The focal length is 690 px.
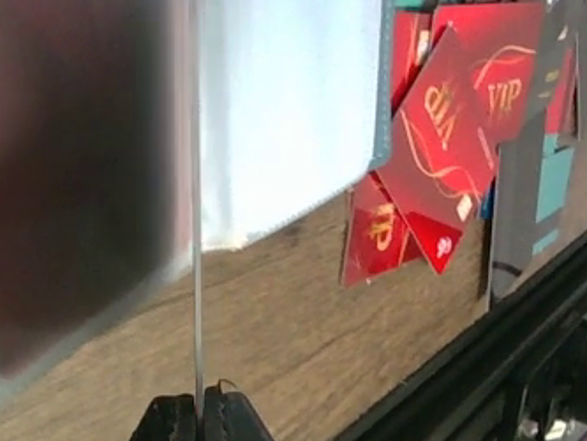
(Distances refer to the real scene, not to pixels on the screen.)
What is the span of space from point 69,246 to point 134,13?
0.130 feet

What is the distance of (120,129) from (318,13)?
0.065m

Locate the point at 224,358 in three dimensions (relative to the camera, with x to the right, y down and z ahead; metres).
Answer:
(-0.018, 0.036, 0.183)

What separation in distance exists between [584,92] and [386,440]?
22.0cm

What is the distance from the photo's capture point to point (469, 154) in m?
0.267

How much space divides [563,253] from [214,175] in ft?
1.269

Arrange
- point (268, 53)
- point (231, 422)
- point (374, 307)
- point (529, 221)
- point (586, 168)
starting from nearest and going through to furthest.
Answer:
point (231, 422), point (268, 53), point (374, 307), point (529, 221), point (586, 168)

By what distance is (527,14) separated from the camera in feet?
0.903

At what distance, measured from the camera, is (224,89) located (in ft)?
0.446

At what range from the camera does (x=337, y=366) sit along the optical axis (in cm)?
23.9

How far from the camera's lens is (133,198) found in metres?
0.120

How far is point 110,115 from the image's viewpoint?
0.109 m

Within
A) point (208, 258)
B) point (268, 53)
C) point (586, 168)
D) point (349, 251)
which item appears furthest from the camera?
point (586, 168)

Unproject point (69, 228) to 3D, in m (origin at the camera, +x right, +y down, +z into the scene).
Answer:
(-0.036, 0.001, 0.107)

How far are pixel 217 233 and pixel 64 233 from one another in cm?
4.9

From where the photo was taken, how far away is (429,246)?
261 mm

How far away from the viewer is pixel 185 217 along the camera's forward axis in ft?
0.449

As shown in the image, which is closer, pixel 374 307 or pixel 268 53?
pixel 268 53

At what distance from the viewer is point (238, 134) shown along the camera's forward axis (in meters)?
0.144

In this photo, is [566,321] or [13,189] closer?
[13,189]

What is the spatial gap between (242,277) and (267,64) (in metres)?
0.060

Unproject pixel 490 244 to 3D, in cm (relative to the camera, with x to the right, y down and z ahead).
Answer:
(9.0, 1.1, 33.8)
